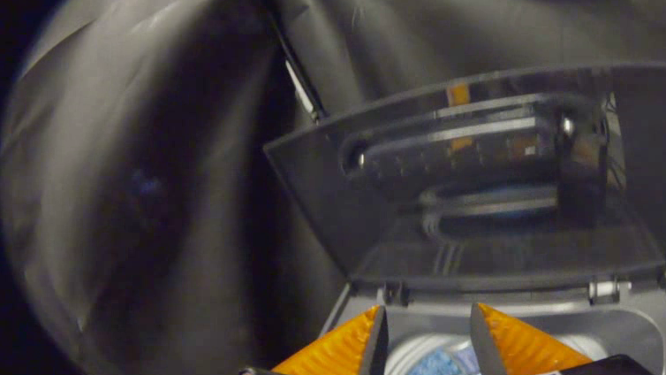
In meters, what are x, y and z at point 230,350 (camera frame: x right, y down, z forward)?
(-0.145, 0.216, 0.284)

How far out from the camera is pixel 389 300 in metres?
0.281

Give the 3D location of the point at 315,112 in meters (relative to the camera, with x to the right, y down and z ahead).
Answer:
(-0.031, -0.125, 0.420)

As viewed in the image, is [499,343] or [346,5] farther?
[346,5]

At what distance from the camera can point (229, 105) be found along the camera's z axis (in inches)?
13.21

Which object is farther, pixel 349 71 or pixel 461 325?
pixel 349 71

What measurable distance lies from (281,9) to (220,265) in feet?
1.307

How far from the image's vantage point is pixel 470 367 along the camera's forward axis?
6.78 inches

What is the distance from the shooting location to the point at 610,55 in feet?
0.580

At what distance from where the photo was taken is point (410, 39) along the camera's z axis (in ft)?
1.017

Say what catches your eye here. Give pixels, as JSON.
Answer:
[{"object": "small grey top-loading washing machine", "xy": [656, 333]}, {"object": "dark translucent hinged lid", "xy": [493, 174]}]

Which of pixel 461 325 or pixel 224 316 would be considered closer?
pixel 461 325

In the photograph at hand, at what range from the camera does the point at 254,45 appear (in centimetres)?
34.7

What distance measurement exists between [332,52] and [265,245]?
0.304 meters

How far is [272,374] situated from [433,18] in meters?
0.390

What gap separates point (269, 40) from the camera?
361 mm

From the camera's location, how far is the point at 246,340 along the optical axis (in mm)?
306

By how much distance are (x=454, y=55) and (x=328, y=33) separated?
6.79 inches
